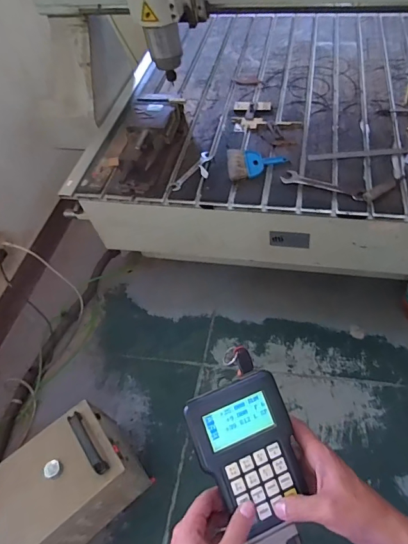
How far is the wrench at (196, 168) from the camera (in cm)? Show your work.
Edges: (208, 153), (171, 192)
Actual span across the line of sight ≈ 16.7 cm
Apparent span = √((208 − 171)² + (192 − 153)²) = 54 px
Focal length ≈ 380 px
Depth = focal length × actual span ÷ apparent span = 380 × 16.7 ÷ 54 = 117.5 cm
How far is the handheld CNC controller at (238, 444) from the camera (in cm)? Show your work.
Edges: (224, 386), (277, 525)
Actual span across the line of sight ≈ 16.5 cm
Apparent span = √((277 − 224)² + (525 − 386)²) = 149 px
Depth = focal length × actual span ÷ apparent span = 380 × 16.5 ÷ 149 = 42.1 cm
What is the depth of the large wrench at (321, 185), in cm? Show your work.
Edges: (280, 177), (362, 196)
Actual span across the line of sight ≈ 24.7 cm
Apparent span = √((362 − 280)² + (196 − 177)²) = 84 px
Depth = focal length × actual span ÷ apparent span = 380 × 24.7 ÷ 84 = 111.7 cm
